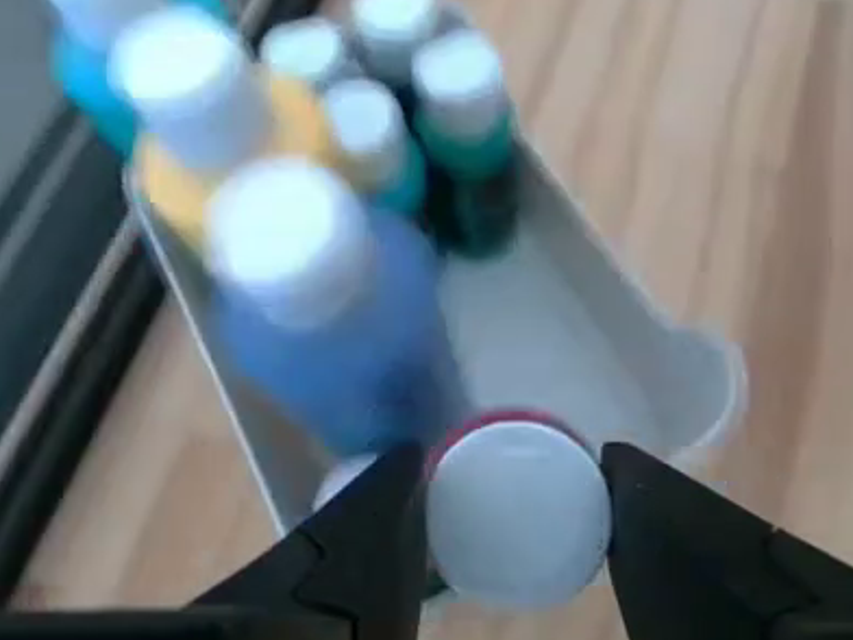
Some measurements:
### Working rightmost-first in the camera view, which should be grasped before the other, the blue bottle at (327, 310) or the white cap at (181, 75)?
the blue bottle

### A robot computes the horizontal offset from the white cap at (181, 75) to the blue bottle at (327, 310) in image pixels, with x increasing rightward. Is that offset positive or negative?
positive

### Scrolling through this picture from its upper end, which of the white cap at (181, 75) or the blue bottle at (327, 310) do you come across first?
the white cap

